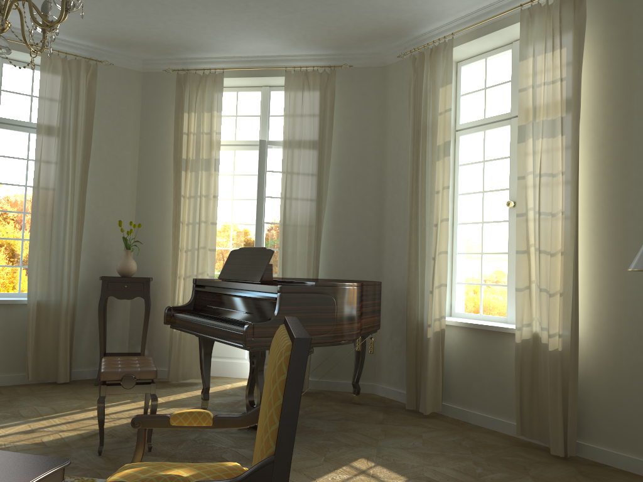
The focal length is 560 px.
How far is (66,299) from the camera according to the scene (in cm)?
577

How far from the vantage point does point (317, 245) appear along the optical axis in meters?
5.78

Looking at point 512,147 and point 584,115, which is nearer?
point 584,115

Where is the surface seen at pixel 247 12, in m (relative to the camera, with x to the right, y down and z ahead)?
(-0.68, -2.09, 5.10)

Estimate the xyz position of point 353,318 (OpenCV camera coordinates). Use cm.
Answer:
(24, 58, 418)

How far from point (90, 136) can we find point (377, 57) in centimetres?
318

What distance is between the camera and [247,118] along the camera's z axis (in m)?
6.56

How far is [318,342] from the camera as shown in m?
3.93

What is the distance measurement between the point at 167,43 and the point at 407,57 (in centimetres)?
253

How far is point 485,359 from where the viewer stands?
4.73 m

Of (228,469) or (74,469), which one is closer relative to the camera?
(228,469)

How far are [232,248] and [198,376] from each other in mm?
1485

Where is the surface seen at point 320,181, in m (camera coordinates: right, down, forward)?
(-0.01, -0.62, 5.83)

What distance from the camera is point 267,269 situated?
418 centimetres

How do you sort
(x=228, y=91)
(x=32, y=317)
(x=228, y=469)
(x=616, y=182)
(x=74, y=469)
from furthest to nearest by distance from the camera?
(x=228, y=91) → (x=32, y=317) → (x=616, y=182) → (x=74, y=469) → (x=228, y=469)

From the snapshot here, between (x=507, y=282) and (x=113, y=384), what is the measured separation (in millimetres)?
3349

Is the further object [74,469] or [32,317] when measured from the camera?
[32,317]

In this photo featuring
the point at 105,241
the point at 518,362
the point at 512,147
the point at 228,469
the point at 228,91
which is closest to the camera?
the point at 228,469

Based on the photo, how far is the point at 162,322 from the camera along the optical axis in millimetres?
6254

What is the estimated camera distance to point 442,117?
5.01m

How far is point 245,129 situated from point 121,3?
1.98 m

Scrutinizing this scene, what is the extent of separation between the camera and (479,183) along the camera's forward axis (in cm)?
529

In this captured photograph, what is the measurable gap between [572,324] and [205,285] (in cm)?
291
